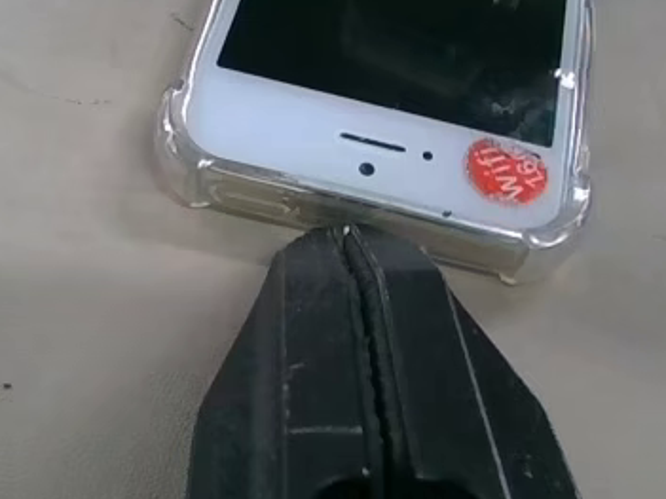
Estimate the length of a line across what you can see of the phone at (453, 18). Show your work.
Actual span: about 6.0 cm
Endpoints: (209, 11), (590, 23)
Span in the image = sqrt((590 - 209)^2 + (23 - 11)^2) = 381 px
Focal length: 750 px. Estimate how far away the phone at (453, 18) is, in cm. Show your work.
Depth = focal length * actual span / span in the image = 750 * 6.0 / 381 = 11.8 cm
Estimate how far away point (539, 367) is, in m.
0.102
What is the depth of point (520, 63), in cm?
11.4
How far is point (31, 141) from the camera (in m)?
0.113
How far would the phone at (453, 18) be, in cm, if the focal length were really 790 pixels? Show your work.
Depth = focal length * actual span / span in the image = 790 * 6.0 / 381 = 12.4 cm
